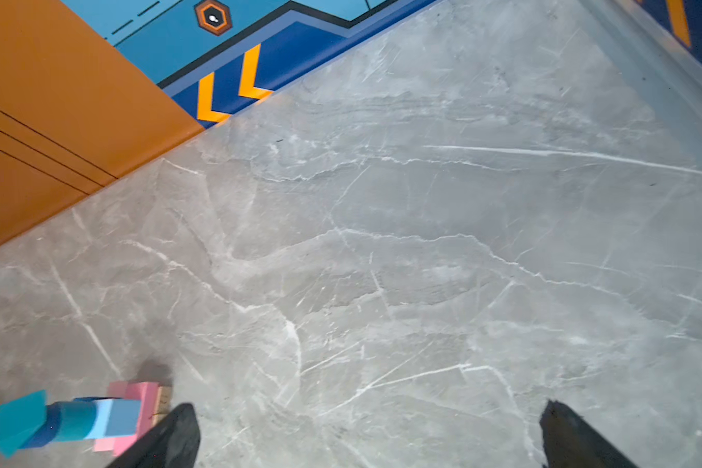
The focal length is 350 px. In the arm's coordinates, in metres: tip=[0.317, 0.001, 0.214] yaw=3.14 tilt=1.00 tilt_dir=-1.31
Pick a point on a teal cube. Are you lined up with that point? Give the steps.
Teal cube: pixel (19, 421)
Where the gripper would land if lowered straight down: (470, 418)
Offset right in the picture ≈ -0.342 m
Offset up in the picture ≈ 0.001 m
Picture right, in the arm's axes = (cos(yaw), sin(yaw)) = (cos(3.14), sin(3.14)) = (-1.000, 0.002)
Picture up, in the arm's axes = (-sin(yaw), cos(yaw)) = (-0.002, -1.000)
Move = offset right · picture right + offset up · picture up = -0.342 · (-1.000, 0.002) + 0.001 · (-0.002, -1.000) = (0.342, -0.002) m
Goal = tip + move = (0.317, 0.001) + (0.342, -0.002) = (0.659, -0.001) m
Length of the move = √(0.342² + (-0.002)²) = 0.342 m
Lined up (within 0.02 m)? 0.342 ≥ 0.02, so no
